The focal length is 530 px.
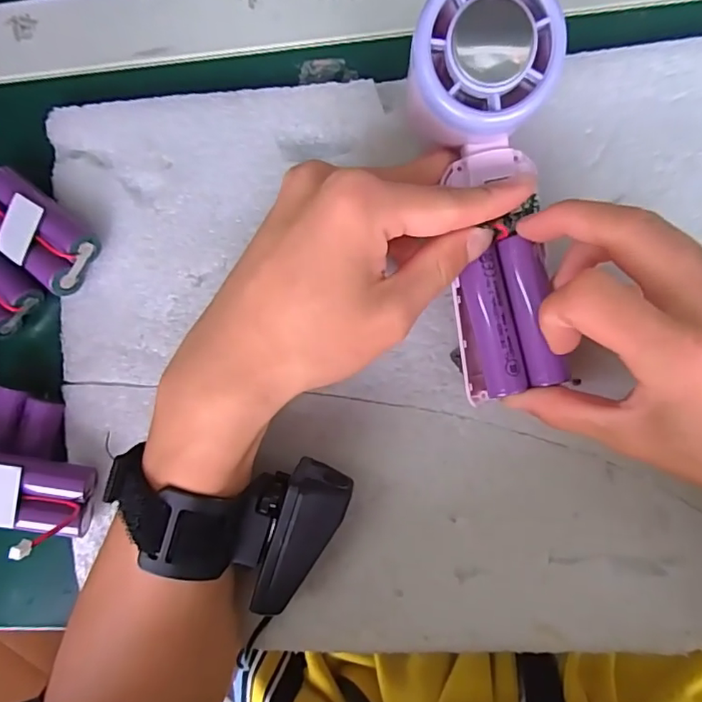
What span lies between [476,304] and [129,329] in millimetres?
175

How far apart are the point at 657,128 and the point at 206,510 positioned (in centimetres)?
26.0

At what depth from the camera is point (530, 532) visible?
0.24 meters

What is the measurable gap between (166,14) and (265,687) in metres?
0.45

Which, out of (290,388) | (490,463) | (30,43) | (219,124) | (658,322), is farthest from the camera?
(30,43)

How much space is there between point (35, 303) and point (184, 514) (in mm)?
165

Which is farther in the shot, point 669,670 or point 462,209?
point 669,670

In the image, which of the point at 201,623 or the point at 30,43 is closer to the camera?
the point at 201,623

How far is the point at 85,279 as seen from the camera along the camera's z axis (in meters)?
0.28

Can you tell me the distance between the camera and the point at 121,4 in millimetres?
300

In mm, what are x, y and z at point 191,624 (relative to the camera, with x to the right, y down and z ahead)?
(-67, 116, 213)

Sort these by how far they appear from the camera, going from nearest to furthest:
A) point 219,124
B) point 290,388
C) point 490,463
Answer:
point 290,388 < point 490,463 < point 219,124

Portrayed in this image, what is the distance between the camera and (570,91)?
255mm

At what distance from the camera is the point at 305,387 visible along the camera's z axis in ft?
0.65

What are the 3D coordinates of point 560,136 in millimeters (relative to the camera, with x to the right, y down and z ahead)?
(98, -98, 255)

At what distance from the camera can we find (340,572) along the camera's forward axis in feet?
0.83

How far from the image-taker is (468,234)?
8.50 inches

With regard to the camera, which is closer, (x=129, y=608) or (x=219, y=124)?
(x=129, y=608)

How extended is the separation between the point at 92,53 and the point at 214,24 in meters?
0.07

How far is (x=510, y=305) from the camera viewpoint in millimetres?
231

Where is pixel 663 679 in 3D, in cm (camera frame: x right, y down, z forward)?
(21.3, 22.5, 33.1)

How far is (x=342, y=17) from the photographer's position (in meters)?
0.29

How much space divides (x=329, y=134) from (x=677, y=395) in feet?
0.64
